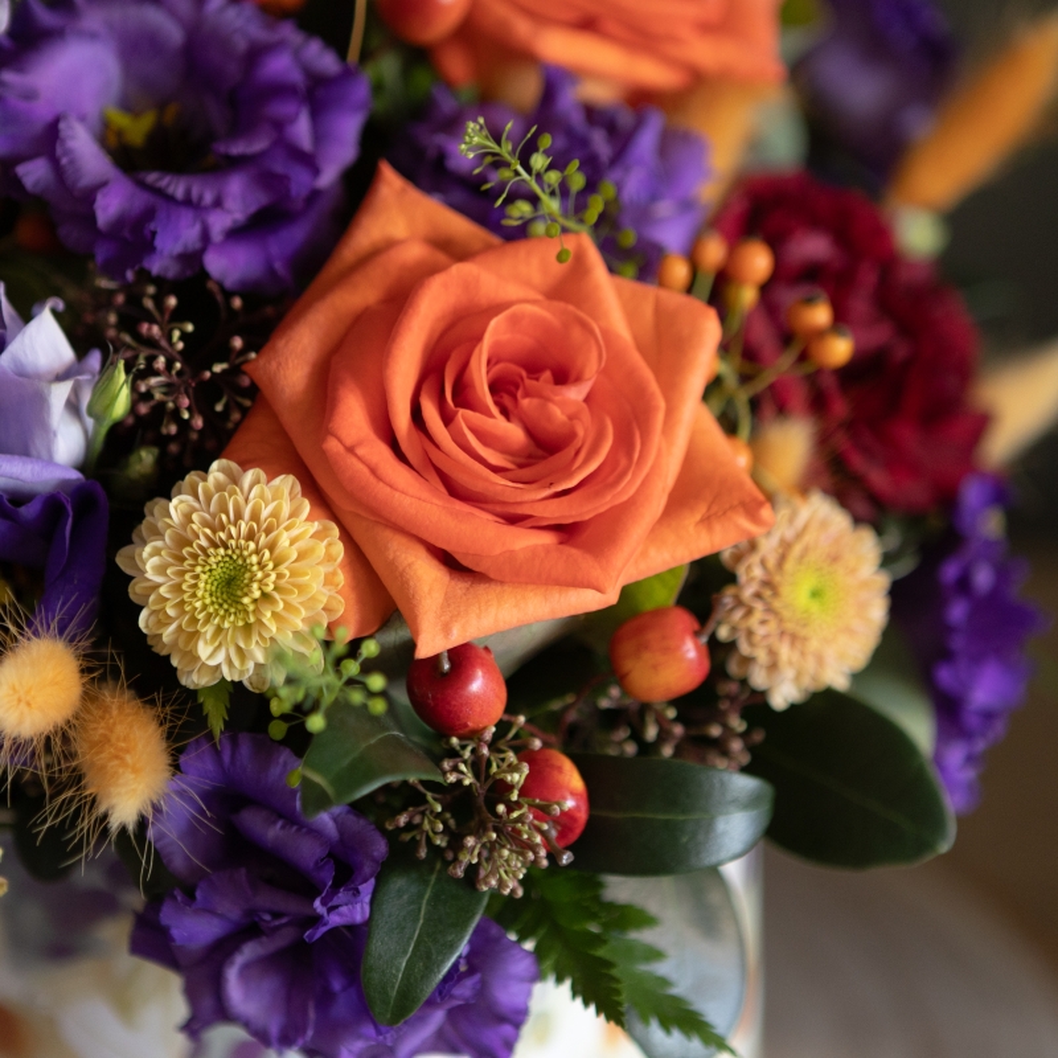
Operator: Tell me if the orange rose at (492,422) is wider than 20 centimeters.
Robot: No
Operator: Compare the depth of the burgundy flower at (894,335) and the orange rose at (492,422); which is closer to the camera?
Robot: orange rose
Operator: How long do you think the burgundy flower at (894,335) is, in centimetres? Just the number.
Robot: 7.7
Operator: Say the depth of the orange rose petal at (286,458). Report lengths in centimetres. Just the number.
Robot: 24.6
